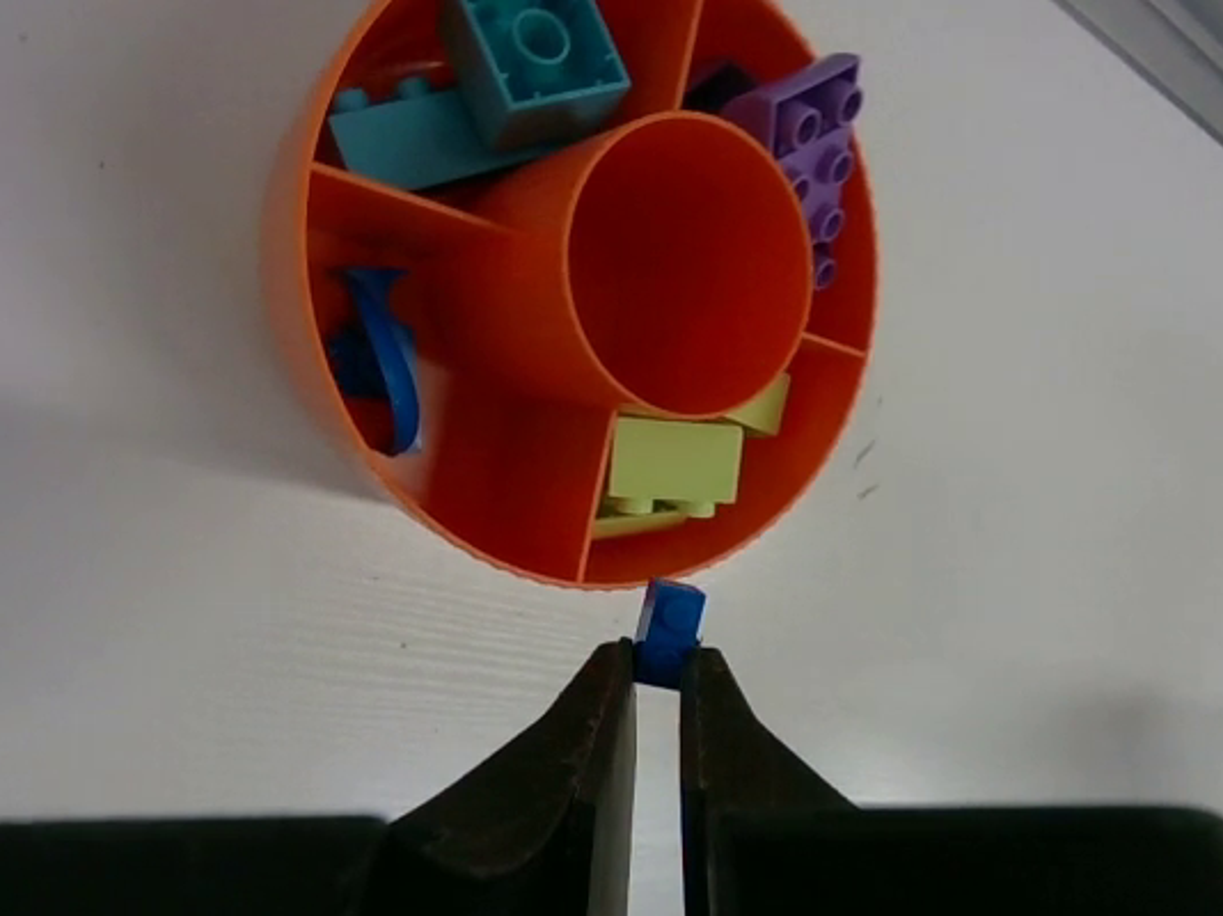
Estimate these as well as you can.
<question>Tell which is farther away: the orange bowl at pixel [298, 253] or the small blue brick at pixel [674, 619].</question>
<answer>the orange bowl</answer>
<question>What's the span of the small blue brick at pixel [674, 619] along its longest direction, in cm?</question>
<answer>approximately 1.6 centimeters</answer>
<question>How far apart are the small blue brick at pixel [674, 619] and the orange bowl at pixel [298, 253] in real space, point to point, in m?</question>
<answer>approximately 0.101 meters</answer>
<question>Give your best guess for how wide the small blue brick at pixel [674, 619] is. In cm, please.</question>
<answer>approximately 1.0 centimeters</answer>
